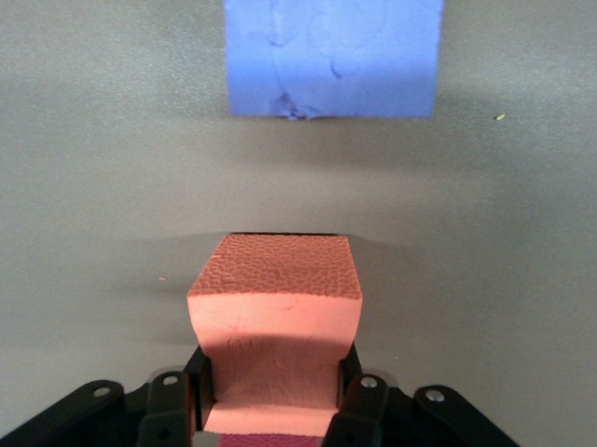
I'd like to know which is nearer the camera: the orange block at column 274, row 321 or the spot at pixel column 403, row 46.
The spot at pixel column 403, row 46.
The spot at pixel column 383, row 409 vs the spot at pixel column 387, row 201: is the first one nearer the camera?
Yep.
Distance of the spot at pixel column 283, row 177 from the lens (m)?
Roughly 0.175 metres.
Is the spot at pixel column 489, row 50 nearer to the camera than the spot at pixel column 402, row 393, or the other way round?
The spot at pixel column 402, row 393.
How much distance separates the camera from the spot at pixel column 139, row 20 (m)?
Roughly 0.153 metres.
